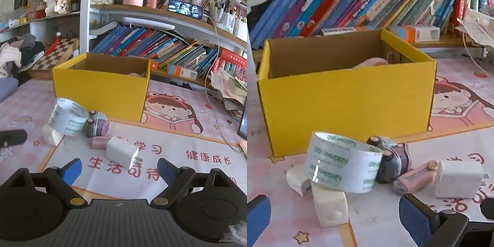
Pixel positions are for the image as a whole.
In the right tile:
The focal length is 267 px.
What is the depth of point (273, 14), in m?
0.650
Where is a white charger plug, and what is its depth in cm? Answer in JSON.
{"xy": [458, 179], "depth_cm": 27.2}
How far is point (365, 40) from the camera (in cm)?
51.0
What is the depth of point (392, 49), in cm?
47.1
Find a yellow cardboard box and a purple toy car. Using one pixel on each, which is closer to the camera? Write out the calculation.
Yellow cardboard box: pixel (346, 99), depth ~ 34.0 cm
Purple toy car: pixel (390, 158), depth ~ 30.1 cm
Depths: 30.1 < 34.0
Answer: purple toy car
